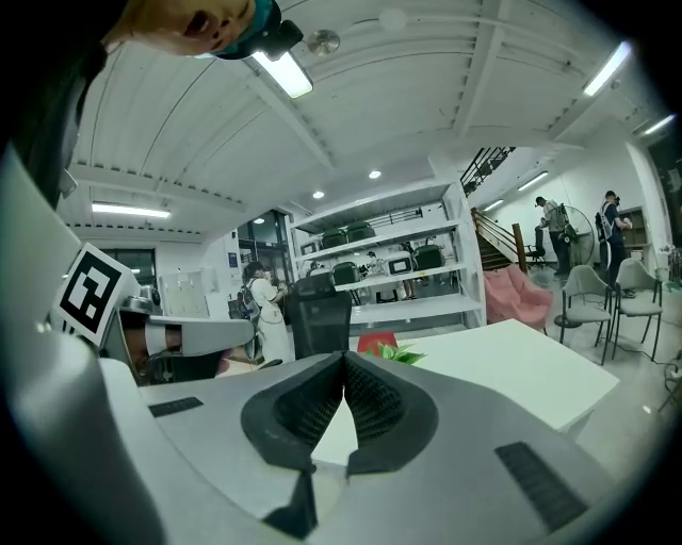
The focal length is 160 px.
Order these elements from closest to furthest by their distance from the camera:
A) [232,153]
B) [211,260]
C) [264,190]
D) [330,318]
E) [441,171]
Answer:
[330,318], [232,153], [441,171], [264,190], [211,260]

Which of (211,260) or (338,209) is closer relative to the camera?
(338,209)

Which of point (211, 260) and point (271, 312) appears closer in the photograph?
point (271, 312)

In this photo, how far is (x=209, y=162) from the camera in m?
1.447

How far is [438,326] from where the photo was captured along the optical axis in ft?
6.630

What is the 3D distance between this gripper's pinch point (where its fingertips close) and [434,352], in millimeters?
654

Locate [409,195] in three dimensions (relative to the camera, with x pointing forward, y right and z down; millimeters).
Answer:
(1584, 719, -854)

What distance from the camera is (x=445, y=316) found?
200.1cm

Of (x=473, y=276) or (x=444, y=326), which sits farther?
(x=444, y=326)

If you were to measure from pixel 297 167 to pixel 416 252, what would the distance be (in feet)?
6.917

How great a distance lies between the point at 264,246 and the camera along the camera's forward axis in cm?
567.6

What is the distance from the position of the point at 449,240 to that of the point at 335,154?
6.682 ft

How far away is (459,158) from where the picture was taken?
3.798 m

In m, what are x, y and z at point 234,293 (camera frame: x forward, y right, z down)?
(3.984, -3.054, 0.562)

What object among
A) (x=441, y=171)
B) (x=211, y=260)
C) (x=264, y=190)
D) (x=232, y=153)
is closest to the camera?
(x=232, y=153)

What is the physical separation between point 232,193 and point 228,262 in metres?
2.493

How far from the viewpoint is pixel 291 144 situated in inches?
65.69

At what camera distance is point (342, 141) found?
1.837m

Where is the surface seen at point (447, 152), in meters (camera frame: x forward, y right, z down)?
(1.724, 1.460, -1.712)

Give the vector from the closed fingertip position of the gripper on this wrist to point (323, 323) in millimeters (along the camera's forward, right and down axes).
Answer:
(980, -136, 295)

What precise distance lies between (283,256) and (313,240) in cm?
510.4

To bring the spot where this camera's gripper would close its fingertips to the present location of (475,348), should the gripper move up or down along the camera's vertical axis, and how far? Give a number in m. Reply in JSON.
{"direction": "down", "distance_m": 0.247}

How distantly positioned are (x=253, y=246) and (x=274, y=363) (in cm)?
537.8

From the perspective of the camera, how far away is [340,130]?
1639 millimetres

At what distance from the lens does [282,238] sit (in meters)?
6.632

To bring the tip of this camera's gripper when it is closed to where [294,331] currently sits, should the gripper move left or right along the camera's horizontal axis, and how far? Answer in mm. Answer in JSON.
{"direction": "left", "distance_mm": 366}

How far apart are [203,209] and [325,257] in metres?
2.457
